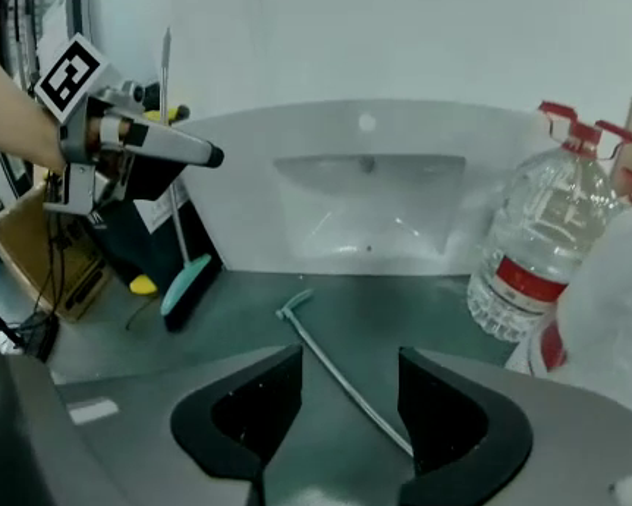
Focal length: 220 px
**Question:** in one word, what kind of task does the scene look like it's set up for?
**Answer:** cleaning

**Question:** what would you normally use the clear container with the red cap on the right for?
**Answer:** holding water or another liquid

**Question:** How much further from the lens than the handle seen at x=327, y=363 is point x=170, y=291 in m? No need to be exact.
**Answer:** 0.11

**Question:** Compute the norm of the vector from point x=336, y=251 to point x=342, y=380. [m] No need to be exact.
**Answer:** 0.35

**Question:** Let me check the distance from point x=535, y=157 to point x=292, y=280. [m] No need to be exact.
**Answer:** 0.72

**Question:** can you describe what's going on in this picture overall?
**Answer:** a gripper with dark jaws is facing a white basin-like fixture, with a thin pale stick lying on the dark green surface in front of it. on the left there's an arm with another gripper-like device carrying a black and white square marker, near a pale green brush and a cardboard box. on the right are a big clear bottle with a red cap and something white and plasticky.

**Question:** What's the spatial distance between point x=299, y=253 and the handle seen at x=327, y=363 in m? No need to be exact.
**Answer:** 0.33

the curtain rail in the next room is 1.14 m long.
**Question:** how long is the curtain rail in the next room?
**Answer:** the curtain rail in the next room is 1.14 m long.

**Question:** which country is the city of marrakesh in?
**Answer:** morocco

